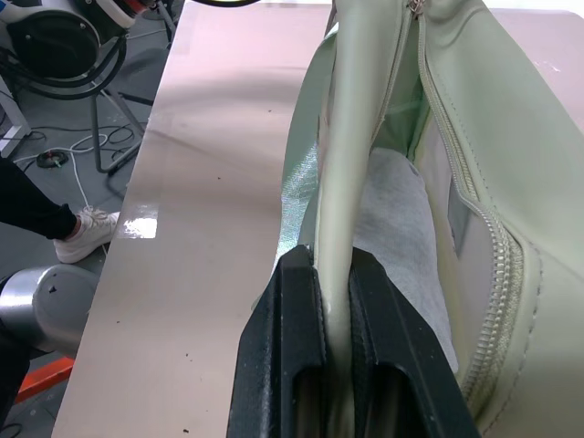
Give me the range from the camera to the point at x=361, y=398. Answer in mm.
About 62 mm.
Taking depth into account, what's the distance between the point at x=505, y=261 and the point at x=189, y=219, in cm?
About 23.6 cm.
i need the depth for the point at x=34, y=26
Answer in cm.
About 26.4 cm.
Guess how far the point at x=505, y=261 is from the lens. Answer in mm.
About 79 mm.
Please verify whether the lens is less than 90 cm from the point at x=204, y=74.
Yes.
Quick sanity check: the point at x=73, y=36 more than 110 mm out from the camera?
Yes.
